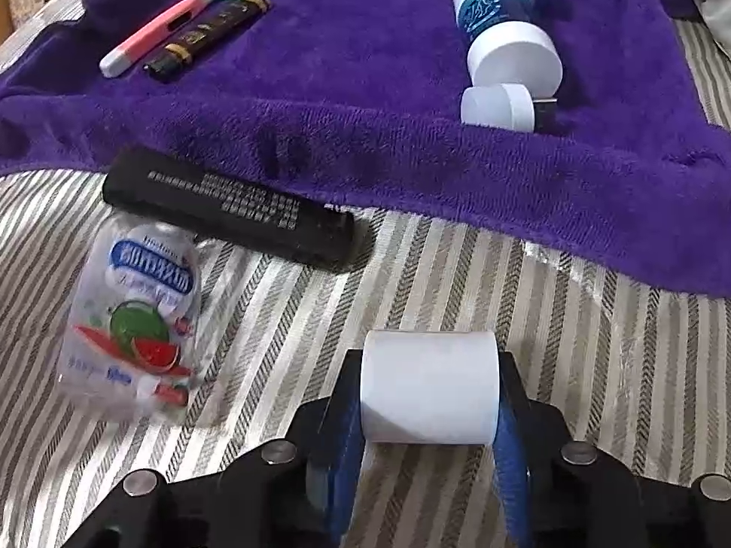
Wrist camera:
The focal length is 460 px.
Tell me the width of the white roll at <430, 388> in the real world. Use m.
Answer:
Approximately 0.031m
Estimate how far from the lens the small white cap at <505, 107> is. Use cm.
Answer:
Approximately 15.3cm
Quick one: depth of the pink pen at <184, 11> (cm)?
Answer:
Approximately 22.6cm
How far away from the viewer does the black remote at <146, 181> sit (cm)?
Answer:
Approximately 11.4cm
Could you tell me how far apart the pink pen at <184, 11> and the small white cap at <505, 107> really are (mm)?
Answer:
Approximately 212mm
